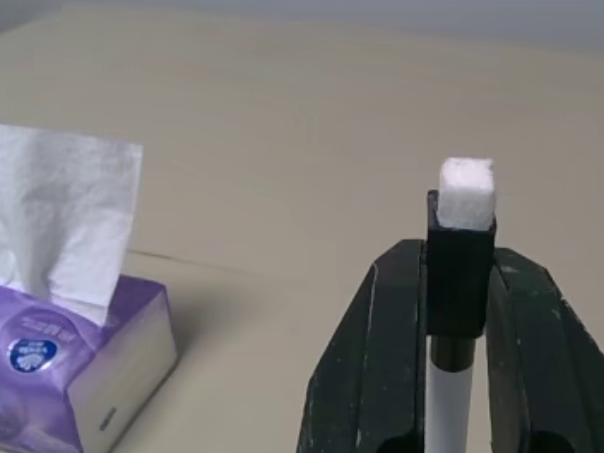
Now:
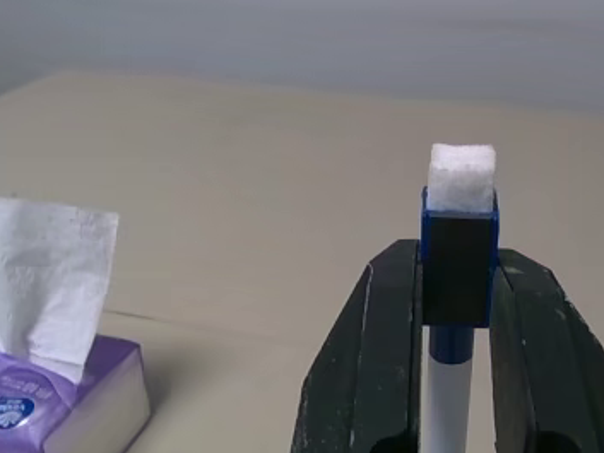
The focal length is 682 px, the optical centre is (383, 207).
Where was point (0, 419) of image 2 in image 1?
[22, 362]
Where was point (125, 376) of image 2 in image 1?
[151, 319]
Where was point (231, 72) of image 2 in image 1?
[250, 7]
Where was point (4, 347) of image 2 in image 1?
[23, 287]
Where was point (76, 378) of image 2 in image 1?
[100, 320]
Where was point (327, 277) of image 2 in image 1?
[358, 218]
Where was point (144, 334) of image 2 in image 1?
[170, 275]
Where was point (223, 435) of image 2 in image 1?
[253, 380]
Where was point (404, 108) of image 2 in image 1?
[433, 44]
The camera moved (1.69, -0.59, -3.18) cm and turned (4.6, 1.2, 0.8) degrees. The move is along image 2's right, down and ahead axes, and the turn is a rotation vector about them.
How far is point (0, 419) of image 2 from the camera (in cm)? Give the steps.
Same point in image 1: (22, 362)
Lens distortion: small
With the camera's turn undone = (22, 362) rotated by (-4.6, -1.2, -0.8) degrees = (-2, 428)
Disparity in y = 428 - 419 = 9 px, too small to triangulate
Depth ≈ 36.3 cm
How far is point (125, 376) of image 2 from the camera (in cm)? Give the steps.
Same point in image 1: (151, 319)
Lens distortion: small
With the camera's turn undone = (151, 319) rotated by (-4.6, -1.2, -0.8) degrees = (133, 381)
Disparity in x = 133 - 125 = 8 px, too small to triangulate
Depth ≈ 42.6 cm
